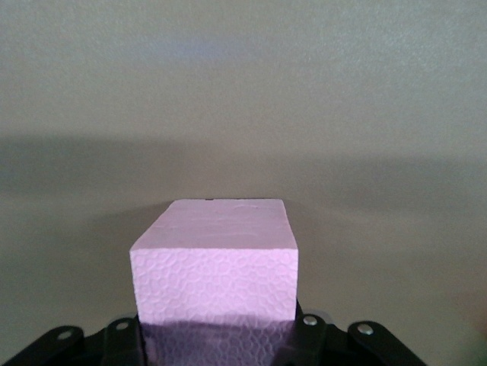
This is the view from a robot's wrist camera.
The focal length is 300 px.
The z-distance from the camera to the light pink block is 0.101 m.
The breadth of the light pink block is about 0.057 m.
